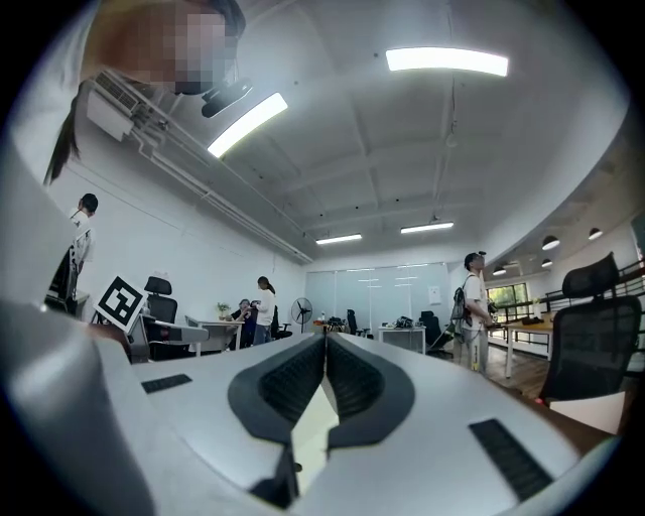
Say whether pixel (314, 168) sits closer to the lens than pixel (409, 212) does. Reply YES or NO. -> YES
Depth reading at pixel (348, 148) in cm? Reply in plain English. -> Approximately 237 centimeters.
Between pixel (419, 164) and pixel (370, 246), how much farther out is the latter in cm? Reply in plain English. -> Close to 216 centimeters.
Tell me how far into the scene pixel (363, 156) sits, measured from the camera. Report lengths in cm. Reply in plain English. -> 249 centimeters or so.
